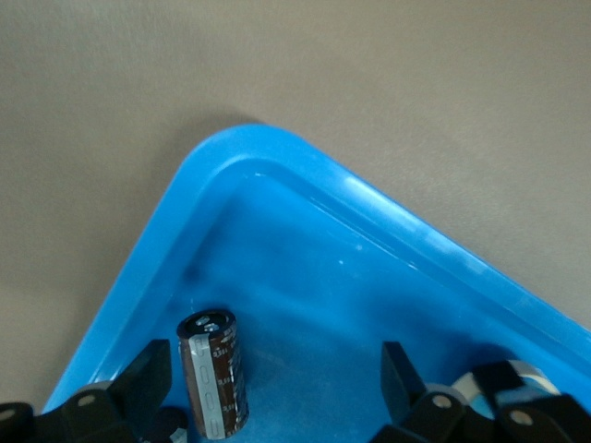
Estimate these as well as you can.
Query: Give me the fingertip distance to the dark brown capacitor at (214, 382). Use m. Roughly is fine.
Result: 0.03
